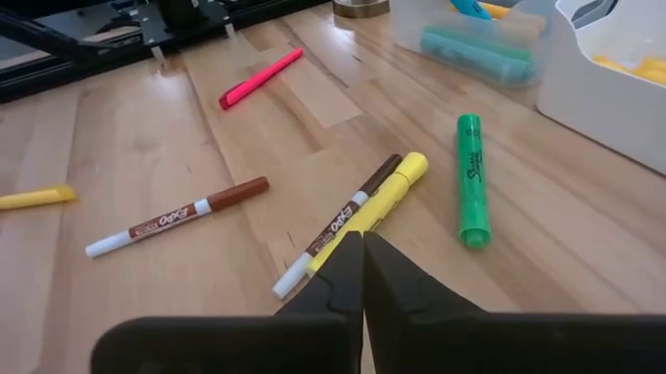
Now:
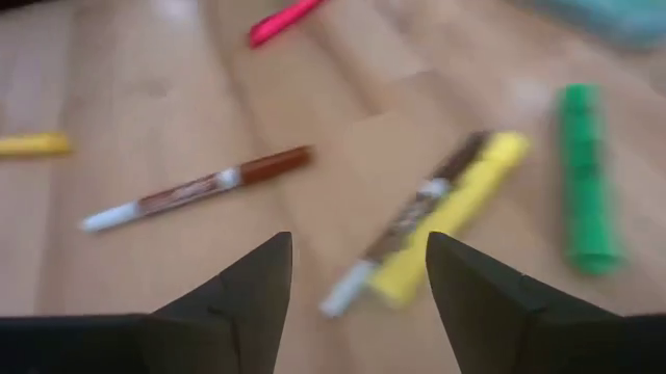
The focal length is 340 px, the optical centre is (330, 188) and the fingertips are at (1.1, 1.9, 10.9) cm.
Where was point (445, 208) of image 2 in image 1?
[364, 209]
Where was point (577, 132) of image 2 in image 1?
[465, 147]
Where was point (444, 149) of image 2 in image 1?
[371, 169]
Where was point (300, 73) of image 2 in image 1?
[262, 124]
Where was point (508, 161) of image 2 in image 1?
[415, 172]
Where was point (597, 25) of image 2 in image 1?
[488, 73]
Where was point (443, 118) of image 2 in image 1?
[371, 148]
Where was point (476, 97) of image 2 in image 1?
[396, 130]
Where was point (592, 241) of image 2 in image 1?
[471, 221]
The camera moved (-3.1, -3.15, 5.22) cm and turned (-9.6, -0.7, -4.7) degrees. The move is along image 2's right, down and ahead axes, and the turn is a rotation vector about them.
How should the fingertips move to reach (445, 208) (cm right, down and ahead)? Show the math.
In image 1: (364, 209)
Lens distortion: small
Without the rotation = (364, 209) rotated by (9.6, 0.7, 4.7) degrees = (369, 155)
Shift in x = 369 − 445 = -76 px
Pixels from centre = 369 − 330 = 39 px
Depth = (focal length × move right − pixels from centre × move ahead) / shift = (340 × (-3.1) − 39 × 5.22) / (-76) = (-1054 − 203.58) / (-76) = -1257.58 / (-76) = 16.5 cm
Right of the camera = (x − centre x) × depth / focal length = (445 − 330) × 16.5 / 340 = 5.6 cm
Down from the camera = (y − centre y) × depth / focal length = (208 − 188) × 16.5 / 340 = 1.0 cm
Offset = (right, down, depth) − fingertips = (5.6, 1.0, 16.5) − (1.1, 1.9, 10.9) = (4.5, -0.9, 5.6) cm
Would closing now pinch that exact spot? no
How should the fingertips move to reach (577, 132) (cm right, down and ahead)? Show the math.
In image 1: (465, 147)
Lens distortion: small
Without the rotation = (465, 147) rotated by (9.6, 0.7, 4.7) degrees = (480, 99)
Shift in x = 480 − 577 = -97 px
Pixels from centre = 480 − 330 = 150 px
Depth = (focal length × move right − pixels from centre × move ahead) / shift = (340 × (-3.1) − 150 × 5.22) / (-97) = (-1054 − 783) / (-97) = -1837 / (-97) = 18.9 cm
Right of the camera ≈ 13.9 cm
Down from the camera ≈ -3.2 cm
Offset = (right, down, depth) − fingertips = (13.9, -3.2, 18.9) − (1.1, 1.9, 10.9) = (12.8, -5.1, 8.0) cm
Would closing now pinch that exact spot? no
